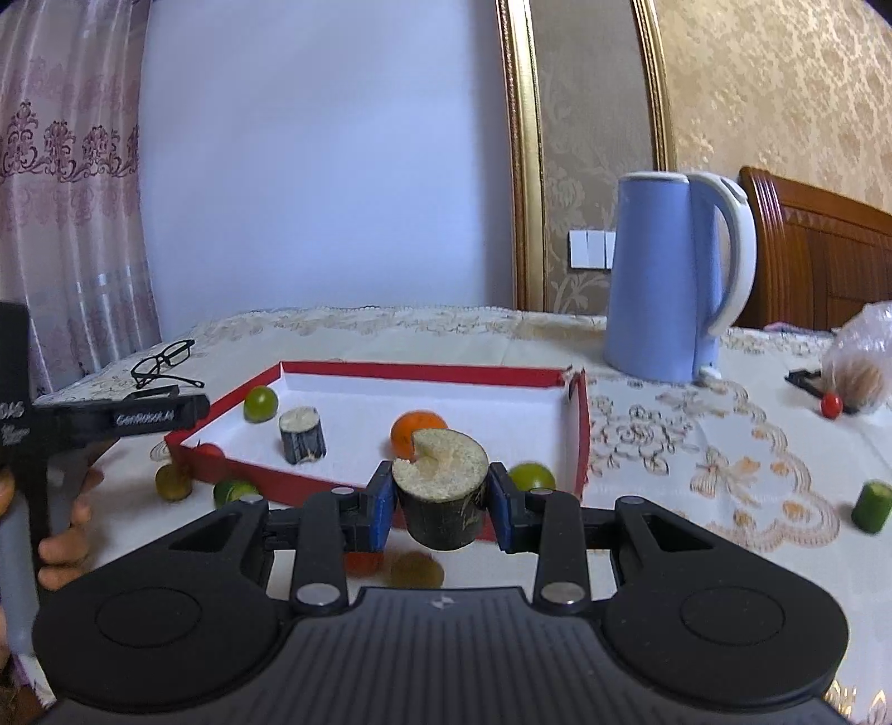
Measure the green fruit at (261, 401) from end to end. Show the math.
Real span: about 3.6 cm
Opposite edges: (261, 385), (261, 423)
Span in the image = 423 - 385 = 38 px
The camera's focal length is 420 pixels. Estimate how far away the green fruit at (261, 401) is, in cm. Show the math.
Distance = focal length * real span / span in the image = 420 * 3.6 / 38 = 39.8 cm
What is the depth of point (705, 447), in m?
0.288
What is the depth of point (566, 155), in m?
0.852
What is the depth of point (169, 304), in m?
1.212
